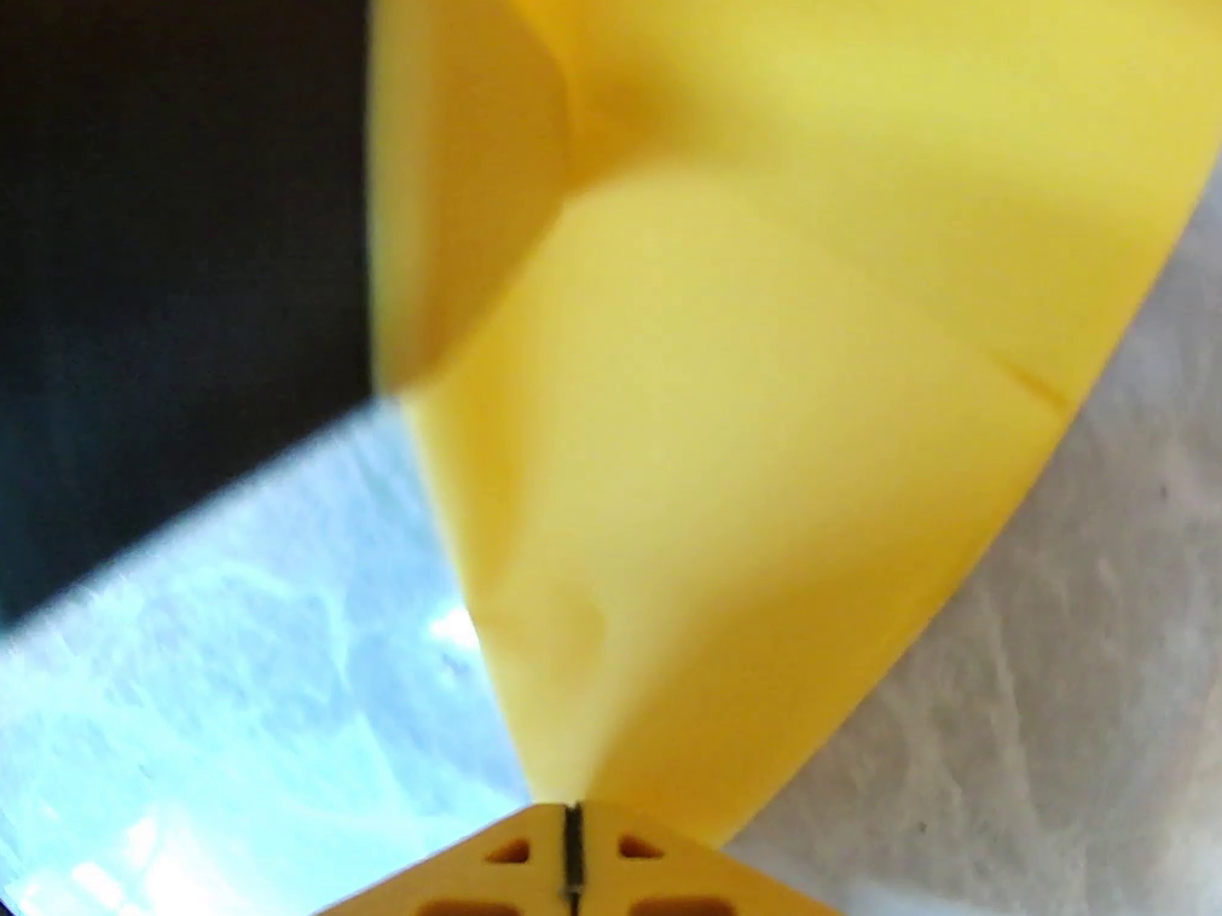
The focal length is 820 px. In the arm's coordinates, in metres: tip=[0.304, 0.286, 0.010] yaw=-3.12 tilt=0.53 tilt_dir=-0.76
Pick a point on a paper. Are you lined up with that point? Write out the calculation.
Paper: pixel (903, 35)
Spot straight below the gripper: (591, 792)
Error right in the image ≈ 0.035 m
Error up in the image ≈ 0.088 m
Image right, in the arm's axes = (cos(yaw), sin(yaw)) = (cos(-3.12), sin(-3.12)) = (-1.000, -0.022)
Image up, in the arm's axes = (-sin(yaw), cos(yaw)) = (0.022, -1.000)
Move = error right * image right + error up * image up = 0.035 * (-1.000, -0.022) + 0.088 * (0.022, -1.000) = (-0.033, -0.089) m
Goal = tip + move = (0.304, 0.286) + (-0.033, -0.089) = (0.271, 0.197) m
Length of the move = sqrt((-0.033)^2 + (-0.089)^2) = 0.095 m
Lined up (within 0.02 m)? 0.095 >= 0.02, so no
